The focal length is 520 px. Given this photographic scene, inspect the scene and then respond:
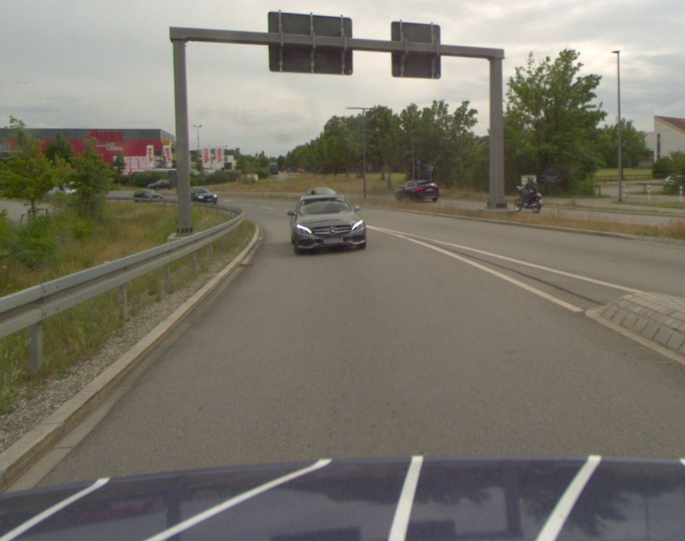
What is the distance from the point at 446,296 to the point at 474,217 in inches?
519

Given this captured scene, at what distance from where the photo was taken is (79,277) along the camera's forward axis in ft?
80.7

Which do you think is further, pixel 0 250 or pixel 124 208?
pixel 124 208

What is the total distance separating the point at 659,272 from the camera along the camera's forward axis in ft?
27.2

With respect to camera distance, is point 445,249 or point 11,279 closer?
point 445,249

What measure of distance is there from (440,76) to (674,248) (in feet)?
39.3

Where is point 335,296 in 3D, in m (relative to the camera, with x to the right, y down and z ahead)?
(-0.04, 0.39, 8.55)

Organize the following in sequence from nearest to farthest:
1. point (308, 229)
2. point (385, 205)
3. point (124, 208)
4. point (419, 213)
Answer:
point (308, 229)
point (419, 213)
point (385, 205)
point (124, 208)

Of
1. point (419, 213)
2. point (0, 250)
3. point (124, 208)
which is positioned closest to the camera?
point (0, 250)

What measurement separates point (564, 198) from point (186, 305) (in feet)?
93.7

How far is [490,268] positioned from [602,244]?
3.99 metres

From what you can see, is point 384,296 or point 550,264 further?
point 550,264

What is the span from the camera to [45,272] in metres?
24.5

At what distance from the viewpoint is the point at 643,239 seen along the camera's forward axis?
1145 cm

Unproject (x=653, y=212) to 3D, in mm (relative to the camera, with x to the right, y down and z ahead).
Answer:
(13072, -2306, 20203)

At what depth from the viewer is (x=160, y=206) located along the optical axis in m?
51.9

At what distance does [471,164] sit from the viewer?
46913 mm

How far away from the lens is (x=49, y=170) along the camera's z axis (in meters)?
26.5

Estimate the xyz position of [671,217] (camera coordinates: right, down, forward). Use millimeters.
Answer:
(12756, -1921, 18551)

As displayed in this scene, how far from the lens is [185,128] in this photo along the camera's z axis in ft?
57.0

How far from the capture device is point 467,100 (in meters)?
49.4

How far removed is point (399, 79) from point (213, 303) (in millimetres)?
13395

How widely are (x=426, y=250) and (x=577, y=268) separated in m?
4.44
